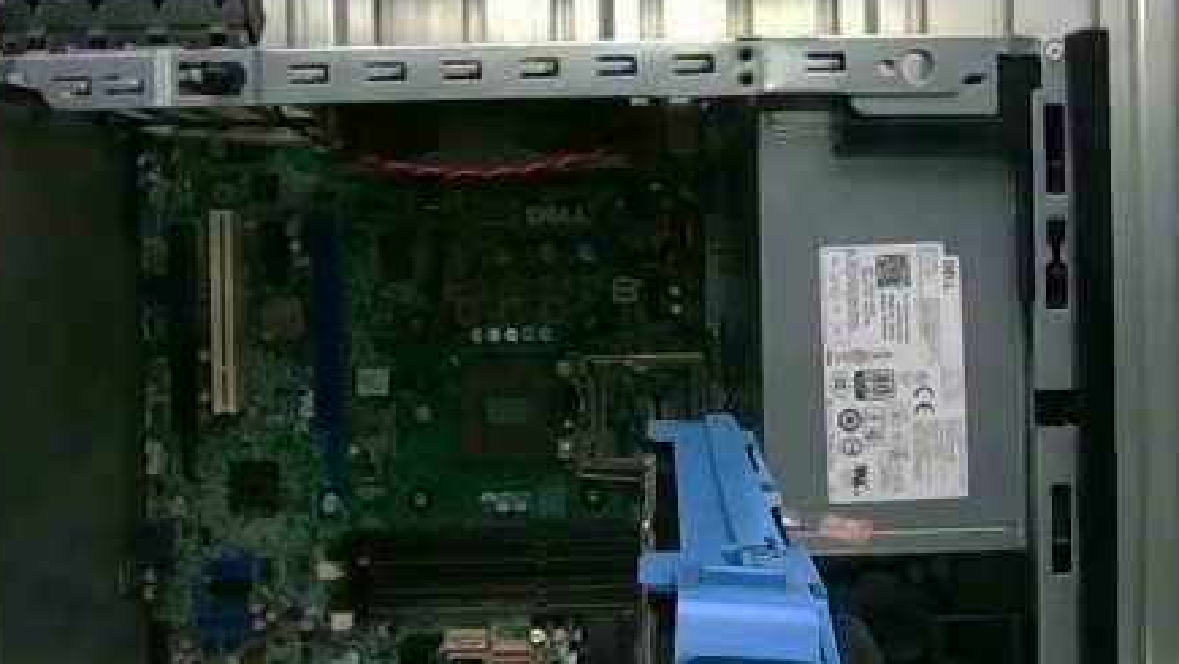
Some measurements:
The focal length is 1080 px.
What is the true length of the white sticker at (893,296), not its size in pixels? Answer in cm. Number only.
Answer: 7.7
